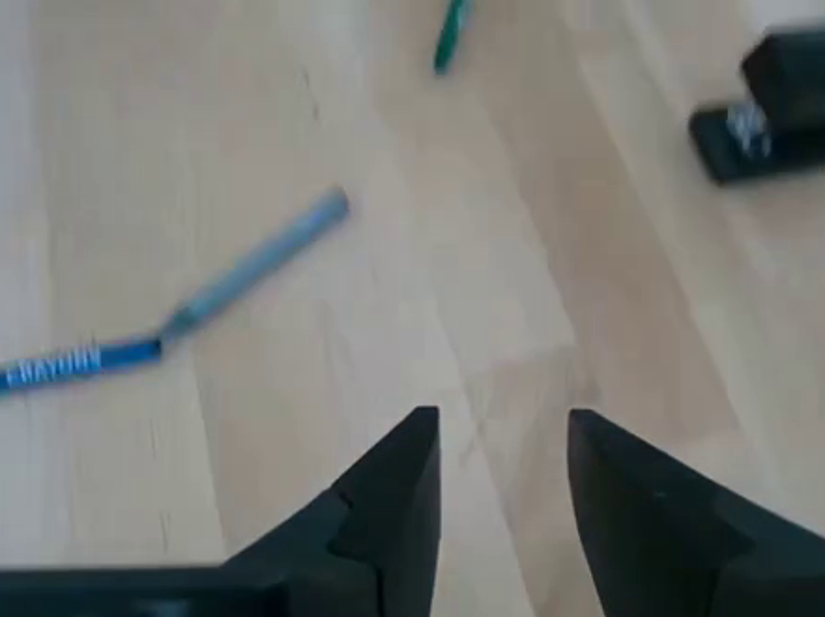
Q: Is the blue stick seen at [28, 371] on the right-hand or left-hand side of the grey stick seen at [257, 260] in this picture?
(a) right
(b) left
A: b
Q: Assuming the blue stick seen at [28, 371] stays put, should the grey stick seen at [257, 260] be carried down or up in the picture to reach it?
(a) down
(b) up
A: a
